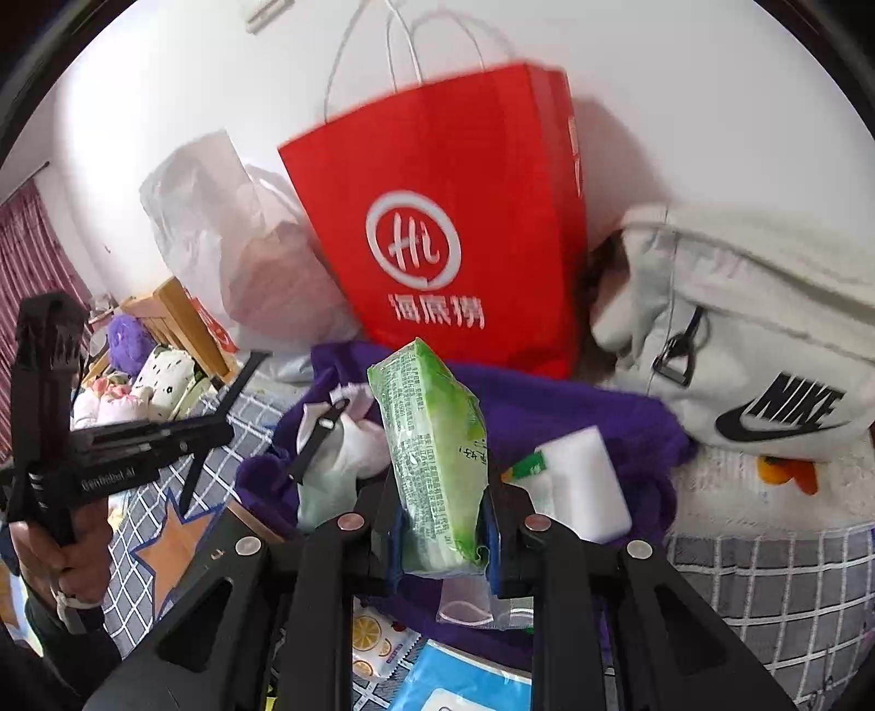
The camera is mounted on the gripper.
Do you know how wide the green tissue pack is in centimeters? Return JSON.
Answer: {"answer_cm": 3.0}
From where this photo was taken, how far away is the green tissue pack in centimeters? Return JSON.
Answer: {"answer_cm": 10.2}
